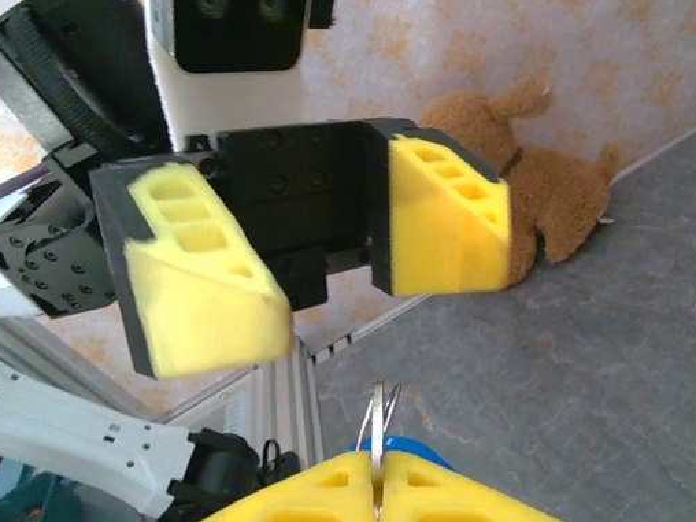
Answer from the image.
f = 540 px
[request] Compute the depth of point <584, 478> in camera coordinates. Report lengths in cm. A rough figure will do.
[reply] Approx. 41 cm.
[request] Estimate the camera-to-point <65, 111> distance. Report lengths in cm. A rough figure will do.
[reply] Approx. 23 cm.
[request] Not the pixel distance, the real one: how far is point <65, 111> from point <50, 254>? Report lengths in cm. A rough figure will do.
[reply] Approx. 8 cm.
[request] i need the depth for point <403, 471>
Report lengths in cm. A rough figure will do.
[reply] Approx. 8 cm.
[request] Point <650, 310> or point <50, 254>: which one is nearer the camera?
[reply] Point <50, 254>.
